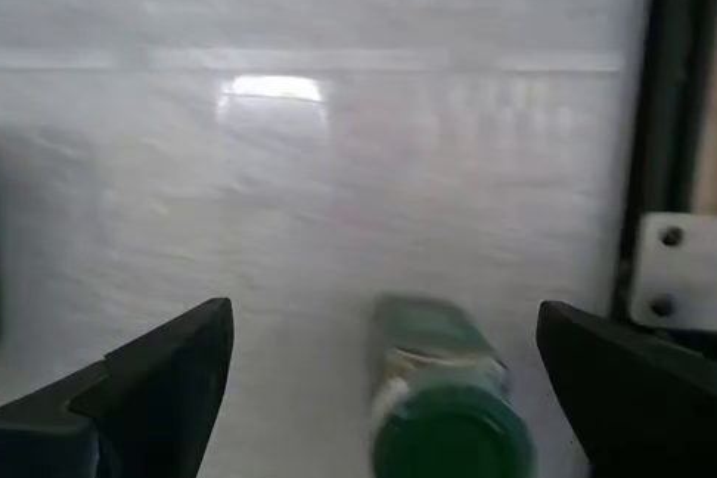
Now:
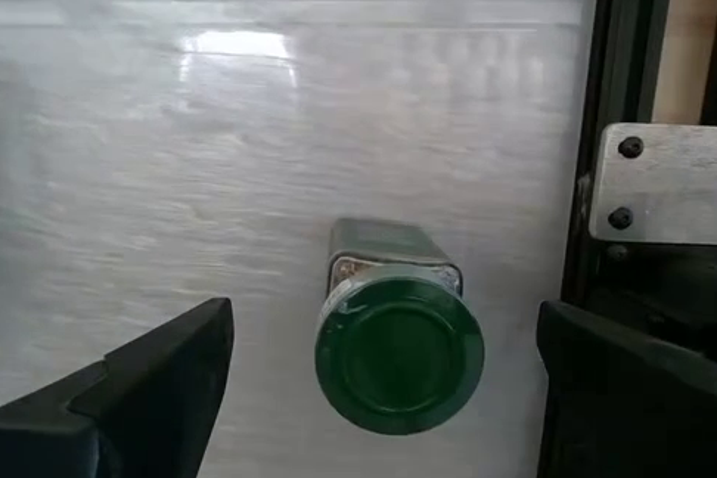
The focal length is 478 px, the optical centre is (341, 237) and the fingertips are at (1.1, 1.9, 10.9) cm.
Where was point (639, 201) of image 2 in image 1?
[682, 289]
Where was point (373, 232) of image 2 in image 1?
[419, 318]
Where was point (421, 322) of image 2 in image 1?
[472, 427]
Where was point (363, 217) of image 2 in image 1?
[404, 294]
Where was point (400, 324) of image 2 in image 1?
[453, 429]
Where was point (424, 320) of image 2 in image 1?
[475, 425]
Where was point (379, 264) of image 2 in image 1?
[432, 365]
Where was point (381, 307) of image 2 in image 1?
[436, 412]
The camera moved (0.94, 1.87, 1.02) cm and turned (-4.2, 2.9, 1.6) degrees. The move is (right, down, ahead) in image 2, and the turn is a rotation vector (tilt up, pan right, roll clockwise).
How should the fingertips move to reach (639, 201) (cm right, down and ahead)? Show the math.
Same point in image 1: (682, 289)
Lens distortion: small
With the camera's turn undone = (682, 289) rotated by (4.2, -2.9, -1.6) degrees = (646, 244)
Disparity in y = 244 - 201 = 43 px
Pixels from centre = 244 - 237 = 7 px
Depth = (focal length * move down - pixels from centre * move ahead) / disparity = (478 * 1.87 - 7 * 1.02) / 43 = (893.86 - 7.14) / 43 = 886.72 / 43 = 20.6 cm
Right of the camera ~ 13.0 cm
Down from the camera ~ -1.6 cm
From the fingertips = (right, down, depth) - fingertips = (13.0, -1.6, 20.6) - (1.1, 1.9, 10.9) = (11.9, -3.5, 9.7) cm
Would closing now pinch that exact spot? no
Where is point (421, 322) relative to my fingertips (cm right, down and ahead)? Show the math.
Same point in image 1: (472, 427)
Lens distortion: small
With the camera's turn undone = (472, 427) rotated by (4.2, -2.9, -1.6) degrees = (448, 382)
Disparity in y = 382 - 322 = 60 px
Pixels from centre = 382 - 237 = 145 px
Depth = (focal length * move down - pixels from centre * move ahead) / disparity = (478 * 1.87 - 145 * 1.02) / 60 = (893.86 - 147.9) / 60 = 745.96 / 60 = 12.4 cm
Right of the camera = (x - centre x) * depth / focal length = (421 - 341) * 12.4 / 478 = 2.1 cm
Down from the camera = (y - centre y) * depth / focal length = (322 - 237) * 12.4 / 478 = 2.2 cm
From the fingertips = (right, down, depth) - fingertips = (2.1, 2.2, 12.4) - (1.1, 1.9, 10.9) = (1.0, 0.3, 1.5) cm
Would closing now pinch that exact spot? maybe
